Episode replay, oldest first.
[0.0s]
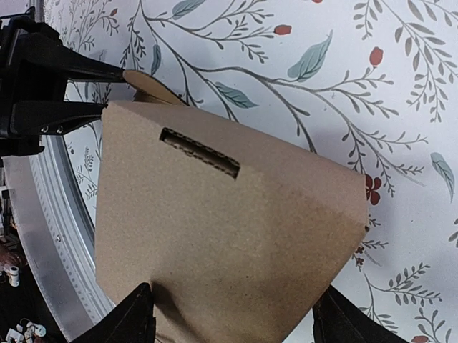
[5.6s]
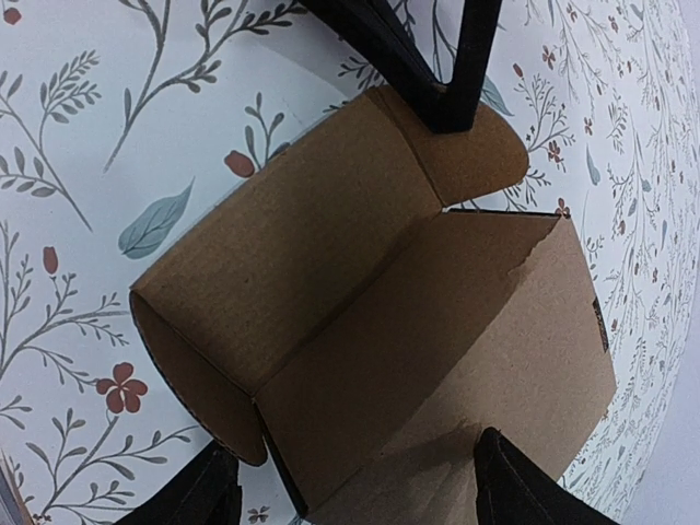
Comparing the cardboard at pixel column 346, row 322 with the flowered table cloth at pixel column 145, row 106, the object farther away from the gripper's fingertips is the flowered table cloth.
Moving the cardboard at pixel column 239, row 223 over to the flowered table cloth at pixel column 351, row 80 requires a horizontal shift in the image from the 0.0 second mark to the right.
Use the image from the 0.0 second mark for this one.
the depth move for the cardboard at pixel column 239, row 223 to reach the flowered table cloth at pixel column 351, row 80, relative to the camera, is farther
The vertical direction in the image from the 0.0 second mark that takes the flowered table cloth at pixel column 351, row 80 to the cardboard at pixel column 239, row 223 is down.
